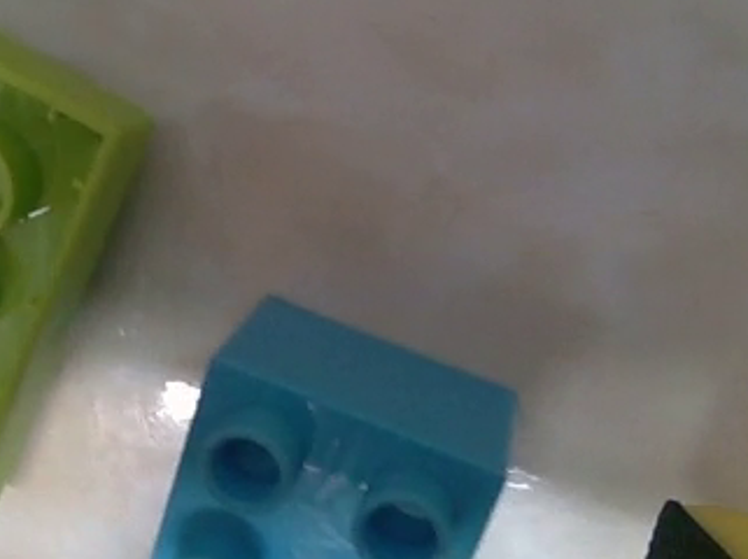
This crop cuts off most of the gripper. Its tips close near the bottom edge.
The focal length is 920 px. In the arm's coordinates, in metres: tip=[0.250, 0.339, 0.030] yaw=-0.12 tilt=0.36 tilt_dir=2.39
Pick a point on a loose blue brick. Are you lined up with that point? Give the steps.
Loose blue brick: at (318, 546)
Spot straight below the gripper: (305, 540)
Error right in the image ≈ 0.002 m
Error up in the image ≈ -0.001 m
Image right, in the arm's axes = (cos(yaw), sin(yaw)) = (cos(-0.12), sin(-0.12)) = (0.993, -0.120)
Image up, in the arm's axes = (-sin(yaw), cos(yaw)) = (0.120, 0.993)
Move = error right × image right + error up × image up = 0.002 × (0.993, -0.120) + (-0.001) × (0.120, 0.993) = (0.002, -0.001) m
New position = tip + move = (0.250, 0.339) + (0.002, -0.001) = (0.252, 0.338) m
Length of the move = √(0.002² + (-0.001)²) = 0.002 m
Lined up (within 0.02 m)? 0.002 < 0.02, so yes
